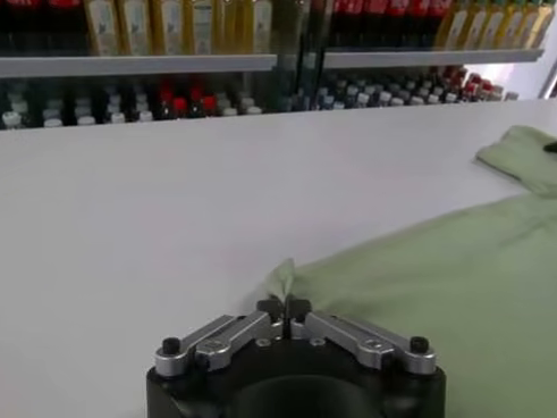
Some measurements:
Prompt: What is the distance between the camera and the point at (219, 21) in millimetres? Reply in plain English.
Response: Close to 879 mm.

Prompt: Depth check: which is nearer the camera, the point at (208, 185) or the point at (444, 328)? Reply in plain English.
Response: The point at (444, 328) is closer.

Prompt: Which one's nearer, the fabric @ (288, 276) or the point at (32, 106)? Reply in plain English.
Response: Should be the fabric @ (288, 276).

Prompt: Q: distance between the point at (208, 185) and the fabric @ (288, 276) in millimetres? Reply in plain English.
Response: Roughly 125 mm.

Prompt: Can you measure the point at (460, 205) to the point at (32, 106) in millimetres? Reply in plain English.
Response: The distance is about 1028 mm.

